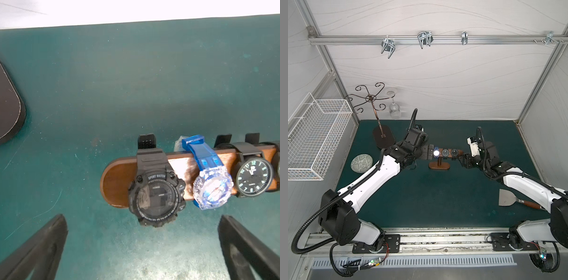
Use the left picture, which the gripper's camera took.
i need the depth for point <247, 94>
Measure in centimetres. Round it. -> It's about 37 cm away.
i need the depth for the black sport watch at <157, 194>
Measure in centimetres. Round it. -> It's about 14 cm away.
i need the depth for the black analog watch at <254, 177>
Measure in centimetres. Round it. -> It's about 16 cm away.
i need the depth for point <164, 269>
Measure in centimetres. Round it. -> It's about 27 cm away.
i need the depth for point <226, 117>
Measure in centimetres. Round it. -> It's about 35 cm away.
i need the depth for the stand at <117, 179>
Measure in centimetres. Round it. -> It's about 16 cm away.
